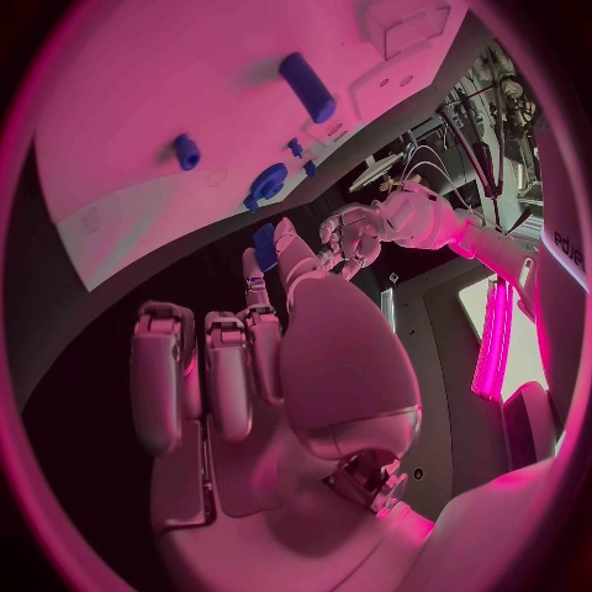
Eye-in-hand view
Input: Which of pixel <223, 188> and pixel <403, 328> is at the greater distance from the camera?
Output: pixel <403, 328>
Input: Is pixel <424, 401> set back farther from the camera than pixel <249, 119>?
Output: yep
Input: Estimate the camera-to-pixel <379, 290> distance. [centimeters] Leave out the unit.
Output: 299.8
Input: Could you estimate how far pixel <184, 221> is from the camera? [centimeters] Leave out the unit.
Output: 17.1
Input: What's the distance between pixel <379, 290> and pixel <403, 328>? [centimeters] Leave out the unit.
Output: 105.2
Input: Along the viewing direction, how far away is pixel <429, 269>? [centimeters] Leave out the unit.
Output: 254.0
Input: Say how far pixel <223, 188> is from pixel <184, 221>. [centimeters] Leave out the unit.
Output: 5.8
